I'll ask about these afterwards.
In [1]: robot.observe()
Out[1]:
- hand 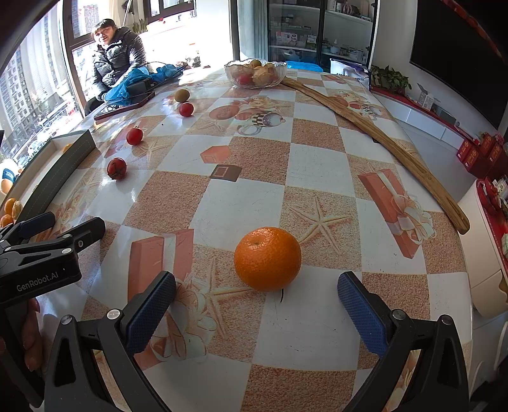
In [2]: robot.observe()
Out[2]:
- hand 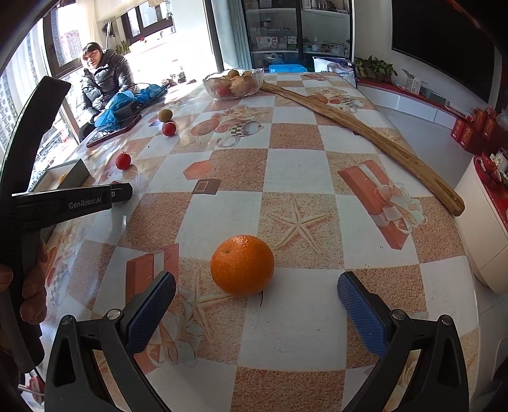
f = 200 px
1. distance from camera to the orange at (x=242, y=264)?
3.7 inches.
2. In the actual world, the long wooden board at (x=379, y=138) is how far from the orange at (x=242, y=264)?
8.3 inches.
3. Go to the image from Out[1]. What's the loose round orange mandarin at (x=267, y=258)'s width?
1.4 inches.
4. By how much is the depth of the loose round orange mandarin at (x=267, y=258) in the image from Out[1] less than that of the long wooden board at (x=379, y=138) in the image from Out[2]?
3.7 inches.
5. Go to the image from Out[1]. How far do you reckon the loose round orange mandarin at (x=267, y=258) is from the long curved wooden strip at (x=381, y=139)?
8.5 inches.
